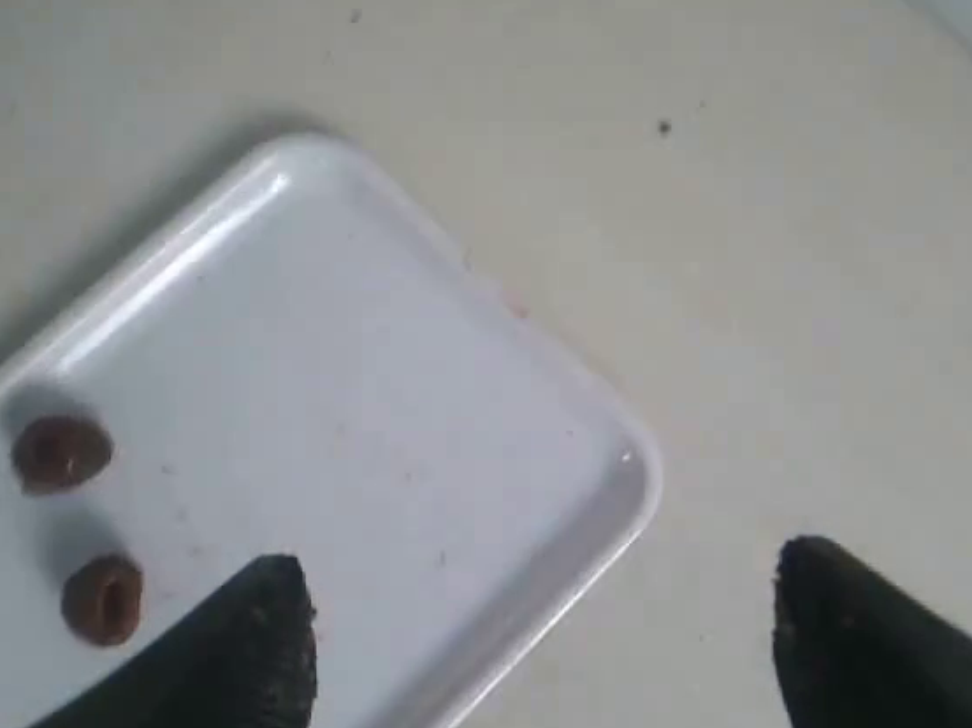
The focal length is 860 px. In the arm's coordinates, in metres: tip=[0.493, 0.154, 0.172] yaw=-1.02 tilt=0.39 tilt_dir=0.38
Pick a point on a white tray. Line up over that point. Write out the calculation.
White tray: at (310, 389)
Going straight down, the gripper lands at: (482, 478)
Offset right in the picture ≈ -0.062 m
Offset up in the picture ≈ 0.030 m
Picture right, in the arm's axes = (cos(yaw), sin(yaw)) = (cos(-1.02), sin(-1.02)) = (0.523, -0.852)
Picture up, in the arm's axes = (-sin(yaw), cos(yaw)) = (0.852, 0.523)
Move = offset right · picture right + offset up · picture up = -0.062 · (0.523, -0.852) + 0.030 · (0.852, 0.523) = (-0.007, 0.069) m
Goal = tip + move = (0.493, 0.154) + (-0.007, 0.069) = (0.486, 0.223) m
Distance to move = √((-0.007)² + 0.069²) = 0.069 m
Lined up to begin with (within 0.02 m)? 0.069 ≥ 0.02, so no
